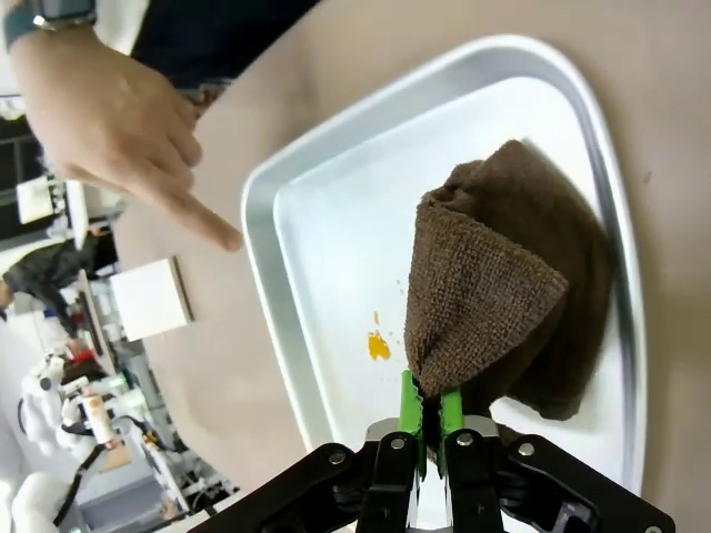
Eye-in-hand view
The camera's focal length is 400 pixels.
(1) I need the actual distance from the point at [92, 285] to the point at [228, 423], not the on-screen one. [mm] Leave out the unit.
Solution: 1821
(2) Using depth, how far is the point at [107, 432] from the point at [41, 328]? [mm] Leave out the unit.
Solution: 4517
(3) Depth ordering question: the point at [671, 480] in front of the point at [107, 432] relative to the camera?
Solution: yes
